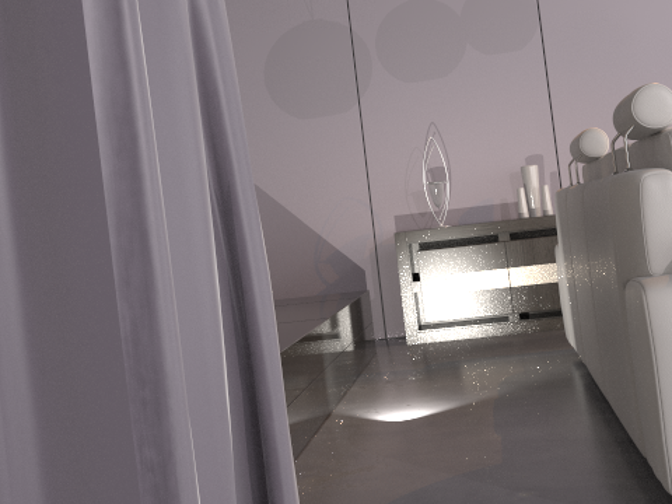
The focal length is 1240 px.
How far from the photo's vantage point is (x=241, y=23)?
6.65m

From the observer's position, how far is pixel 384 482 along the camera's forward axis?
3041 millimetres

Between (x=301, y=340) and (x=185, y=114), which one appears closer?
(x=185, y=114)

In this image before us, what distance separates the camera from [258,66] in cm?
665

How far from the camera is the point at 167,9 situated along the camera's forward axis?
1.03 metres

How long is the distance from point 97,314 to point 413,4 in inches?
231

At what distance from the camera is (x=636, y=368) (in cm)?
250

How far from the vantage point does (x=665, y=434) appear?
2314mm

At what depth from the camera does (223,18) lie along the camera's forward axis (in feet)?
4.77

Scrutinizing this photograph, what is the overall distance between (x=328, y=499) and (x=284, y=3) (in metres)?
4.16

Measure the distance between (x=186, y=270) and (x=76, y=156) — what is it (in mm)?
193

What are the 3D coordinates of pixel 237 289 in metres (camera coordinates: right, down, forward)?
(-0.12, 0.04, 1.46)

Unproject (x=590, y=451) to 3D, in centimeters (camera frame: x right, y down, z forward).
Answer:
(63, 49, 313)

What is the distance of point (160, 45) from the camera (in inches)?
40.4

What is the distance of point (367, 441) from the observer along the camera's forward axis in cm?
362

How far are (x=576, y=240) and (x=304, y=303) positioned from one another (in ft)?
6.44

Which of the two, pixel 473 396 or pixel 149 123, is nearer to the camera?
pixel 149 123

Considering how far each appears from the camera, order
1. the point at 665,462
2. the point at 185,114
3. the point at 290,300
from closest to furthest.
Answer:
the point at 185,114, the point at 665,462, the point at 290,300

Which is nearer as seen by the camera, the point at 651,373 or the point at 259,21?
the point at 651,373

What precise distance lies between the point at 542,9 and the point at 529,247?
1.31m

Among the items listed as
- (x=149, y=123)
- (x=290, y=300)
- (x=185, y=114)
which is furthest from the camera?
(x=290, y=300)

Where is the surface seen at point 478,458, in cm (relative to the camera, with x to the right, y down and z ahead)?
(36, 52, 320)

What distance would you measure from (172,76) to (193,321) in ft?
0.67
